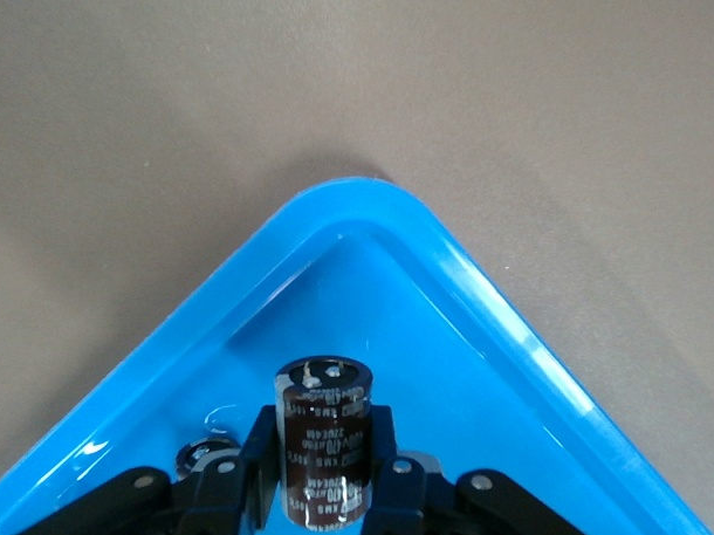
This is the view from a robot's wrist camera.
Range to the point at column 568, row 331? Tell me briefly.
Roughly 19.8 centimeters from the viewpoint.
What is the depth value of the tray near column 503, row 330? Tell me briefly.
About 16.6 centimeters.
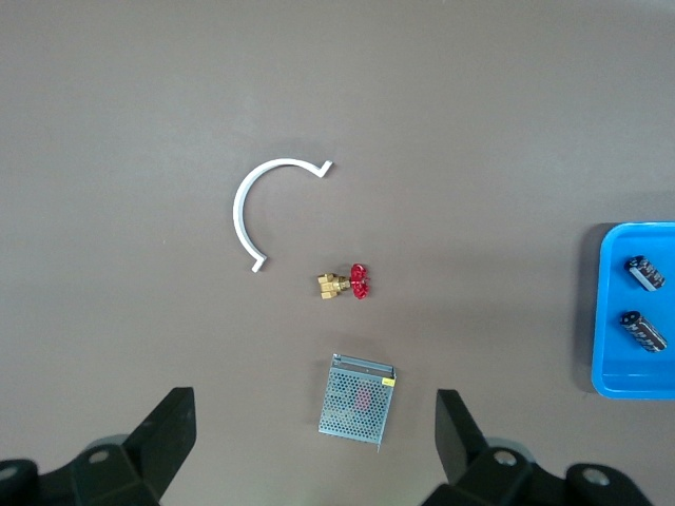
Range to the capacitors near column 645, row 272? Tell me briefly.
Roughly 57.3 centimeters from the viewpoint.
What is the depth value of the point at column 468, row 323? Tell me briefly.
About 63.4 centimeters.
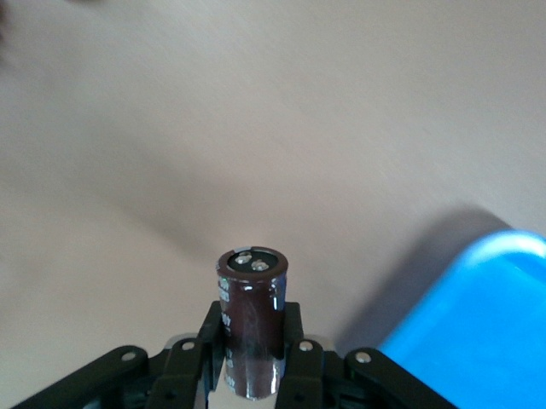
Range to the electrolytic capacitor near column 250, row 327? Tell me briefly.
Roughly 13.0 centimeters from the viewpoint.
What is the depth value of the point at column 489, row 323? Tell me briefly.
About 25.0 centimeters.
